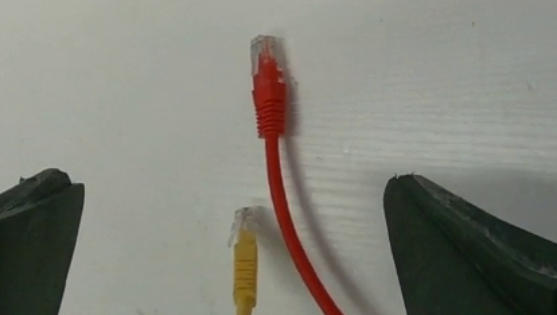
Depth estimate for the spot at (230,185), please.
a) 10 inches
b) 15 inches
-> a
Depth reading at the spot at (525,59)?
a) 17 inches
b) 4 inches
c) 8 inches
d) 2 inches
-> c
Given the spot at (245,151) and the spot at (30,139), return the one closer to the camera.
a) the spot at (30,139)
b) the spot at (245,151)
-> b
Looking at this photo, what's the depth of the spot at (244,314)?
a) 17 inches
b) 5 inches
c) 31 inches
d) 9 inches
-> d
